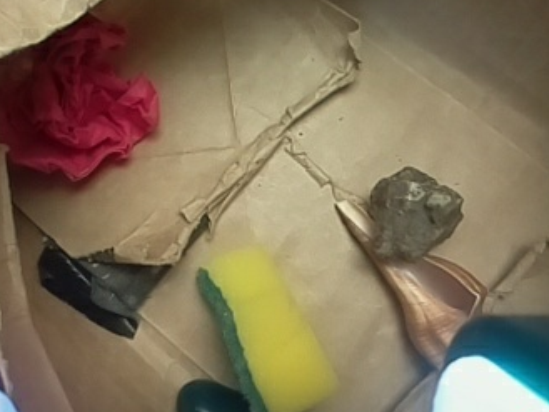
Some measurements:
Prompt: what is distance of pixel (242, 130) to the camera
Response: 22.5 cm

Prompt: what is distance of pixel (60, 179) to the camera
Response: 21.7 cm

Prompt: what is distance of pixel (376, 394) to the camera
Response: 22.0 cm

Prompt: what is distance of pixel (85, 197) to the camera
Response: 21.6 cm

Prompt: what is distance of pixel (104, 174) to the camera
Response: 21.9 cm

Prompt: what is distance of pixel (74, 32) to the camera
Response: 18.4 cm

